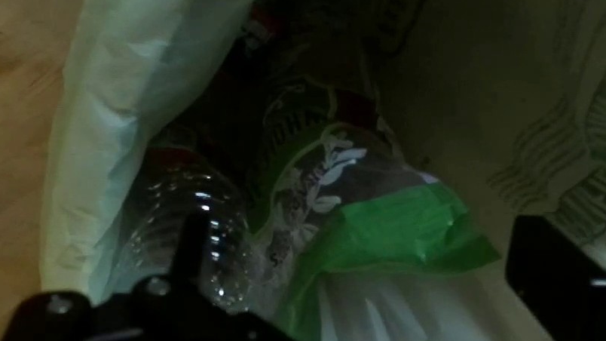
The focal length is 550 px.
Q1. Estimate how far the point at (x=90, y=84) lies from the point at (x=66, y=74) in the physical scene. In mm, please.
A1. It's about 21 mm.

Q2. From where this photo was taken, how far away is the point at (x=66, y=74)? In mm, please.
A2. That's 152 mm.

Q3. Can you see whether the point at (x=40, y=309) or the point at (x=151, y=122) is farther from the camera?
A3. Looks like the point at (x=151, y=122).

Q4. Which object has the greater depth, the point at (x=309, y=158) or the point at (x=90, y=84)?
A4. The point at (x=309, y=158) is farther.

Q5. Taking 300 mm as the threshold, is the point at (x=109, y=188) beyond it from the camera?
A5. No

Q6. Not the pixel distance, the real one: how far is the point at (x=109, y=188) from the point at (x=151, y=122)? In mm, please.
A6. It comes to 22 mm.

